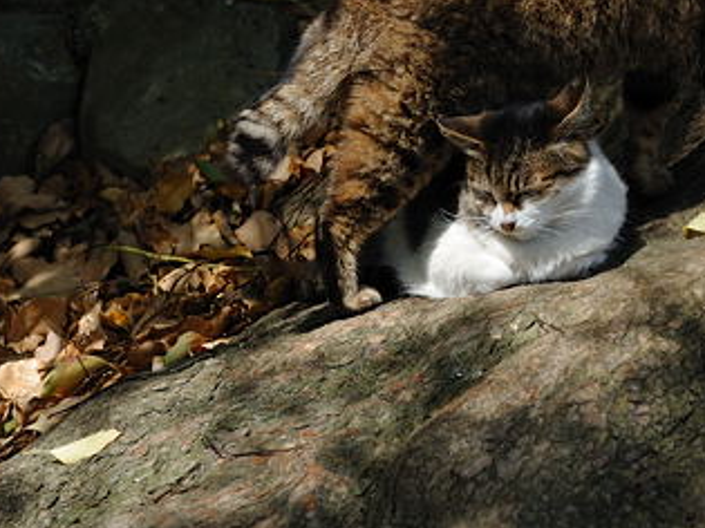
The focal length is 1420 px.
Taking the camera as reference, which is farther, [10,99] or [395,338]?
[10,99]

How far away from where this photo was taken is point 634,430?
3.01 metres

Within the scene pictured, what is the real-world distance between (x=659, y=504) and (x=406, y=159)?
1.49m

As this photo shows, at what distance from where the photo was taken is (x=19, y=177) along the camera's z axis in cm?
551

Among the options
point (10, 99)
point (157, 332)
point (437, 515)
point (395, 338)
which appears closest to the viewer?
point (437, 515)

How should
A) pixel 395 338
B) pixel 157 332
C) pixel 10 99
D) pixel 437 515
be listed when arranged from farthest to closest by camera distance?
1. pixel 10 99
2. pixel 157 332
3. pixel 395 338
4. pixel 437 515

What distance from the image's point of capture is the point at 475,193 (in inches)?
157

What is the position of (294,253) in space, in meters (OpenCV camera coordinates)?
(-0.19, -0.03, 4.60)

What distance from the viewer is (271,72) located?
212 inches

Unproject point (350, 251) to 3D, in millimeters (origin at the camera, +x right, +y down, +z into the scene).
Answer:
(-5, -36, 4050)

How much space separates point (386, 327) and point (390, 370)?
0.74 ft

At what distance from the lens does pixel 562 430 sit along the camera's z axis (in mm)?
3022

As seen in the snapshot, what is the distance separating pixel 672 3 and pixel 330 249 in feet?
4.21

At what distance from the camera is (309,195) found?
4846 millimetres

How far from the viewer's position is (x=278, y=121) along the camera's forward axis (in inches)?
162

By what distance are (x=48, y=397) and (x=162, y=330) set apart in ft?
1.32

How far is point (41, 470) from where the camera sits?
11.9ft

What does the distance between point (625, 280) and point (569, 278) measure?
421 mm

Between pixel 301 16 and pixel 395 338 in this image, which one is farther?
pixel 301 16

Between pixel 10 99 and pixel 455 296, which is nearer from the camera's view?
pixel 455 296

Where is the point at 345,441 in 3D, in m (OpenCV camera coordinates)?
(-0.01, 0.40, 3.31)

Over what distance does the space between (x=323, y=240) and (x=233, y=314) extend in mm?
521

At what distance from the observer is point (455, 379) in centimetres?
337
